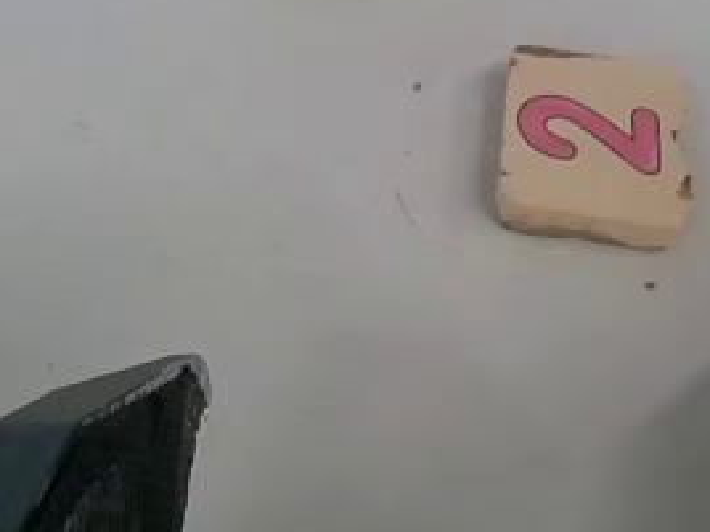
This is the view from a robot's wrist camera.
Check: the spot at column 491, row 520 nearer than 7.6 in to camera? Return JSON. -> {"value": true}
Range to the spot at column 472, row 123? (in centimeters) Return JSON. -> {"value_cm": 15.7}
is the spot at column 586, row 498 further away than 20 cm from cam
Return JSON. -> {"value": false}
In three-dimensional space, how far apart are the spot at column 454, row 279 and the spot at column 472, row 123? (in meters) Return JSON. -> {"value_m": 0.031}
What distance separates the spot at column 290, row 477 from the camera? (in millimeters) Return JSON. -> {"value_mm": 117}
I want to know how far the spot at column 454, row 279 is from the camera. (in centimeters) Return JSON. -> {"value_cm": 13.7}
